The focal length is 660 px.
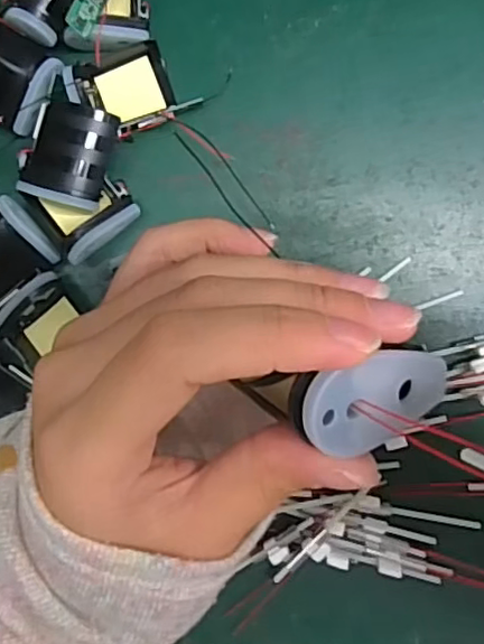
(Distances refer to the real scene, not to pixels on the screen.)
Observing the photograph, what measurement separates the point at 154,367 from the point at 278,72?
0.188 metres

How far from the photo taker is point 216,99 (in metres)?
0.272

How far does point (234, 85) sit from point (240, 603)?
0.214 meters

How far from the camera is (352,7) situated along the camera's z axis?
0.888ft

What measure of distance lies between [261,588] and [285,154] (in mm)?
178

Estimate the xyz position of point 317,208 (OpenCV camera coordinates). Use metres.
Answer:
(0.031, -0.048, 0.275)

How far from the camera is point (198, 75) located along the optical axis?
271mm

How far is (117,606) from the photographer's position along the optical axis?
0.567ft

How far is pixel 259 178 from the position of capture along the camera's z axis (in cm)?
27.4

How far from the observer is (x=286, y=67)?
0.893 feet

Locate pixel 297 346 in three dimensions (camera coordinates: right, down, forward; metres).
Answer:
(0.010, 0.004, 0.131)

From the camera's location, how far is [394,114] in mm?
271

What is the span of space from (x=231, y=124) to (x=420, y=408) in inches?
6.44

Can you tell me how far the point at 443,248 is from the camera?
0.902ft

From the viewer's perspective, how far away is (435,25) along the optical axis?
270 millimetres

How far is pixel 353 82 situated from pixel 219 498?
18.7cm

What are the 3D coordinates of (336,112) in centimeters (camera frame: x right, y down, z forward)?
(3.9, -8.8, 27.3)
